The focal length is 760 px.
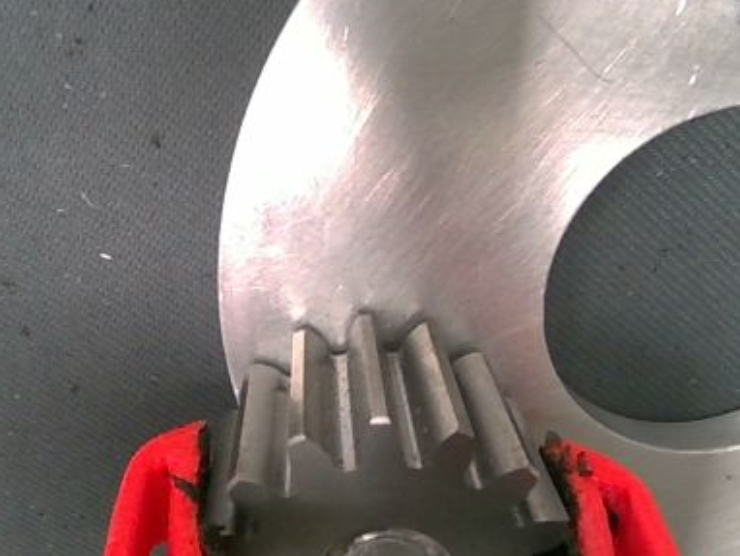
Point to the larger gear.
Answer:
(386, 545)

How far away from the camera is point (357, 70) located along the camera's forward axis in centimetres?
9.3

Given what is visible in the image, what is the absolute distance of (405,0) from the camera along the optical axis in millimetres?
90

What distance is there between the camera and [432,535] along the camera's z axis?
3.25 inches

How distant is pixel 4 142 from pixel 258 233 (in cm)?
3.6

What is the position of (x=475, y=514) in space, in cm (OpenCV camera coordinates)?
(1.1, 2.5, 8.2)

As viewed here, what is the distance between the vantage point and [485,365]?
97 millimetres

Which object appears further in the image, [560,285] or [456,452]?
[560,285]

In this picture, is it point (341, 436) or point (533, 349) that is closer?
point (341, 436)

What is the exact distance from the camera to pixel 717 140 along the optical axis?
107 mm

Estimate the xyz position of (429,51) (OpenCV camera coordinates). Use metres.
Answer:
(0.007, -0.027, 0.093)

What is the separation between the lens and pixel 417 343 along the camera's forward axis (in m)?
0.095

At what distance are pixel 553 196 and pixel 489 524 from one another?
0.043 meters

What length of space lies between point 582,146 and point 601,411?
44mm

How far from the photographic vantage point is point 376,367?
0.291ft

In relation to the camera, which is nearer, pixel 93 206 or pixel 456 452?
pixel 456 452

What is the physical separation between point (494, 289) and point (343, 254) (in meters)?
0.021

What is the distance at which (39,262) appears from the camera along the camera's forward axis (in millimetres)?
103
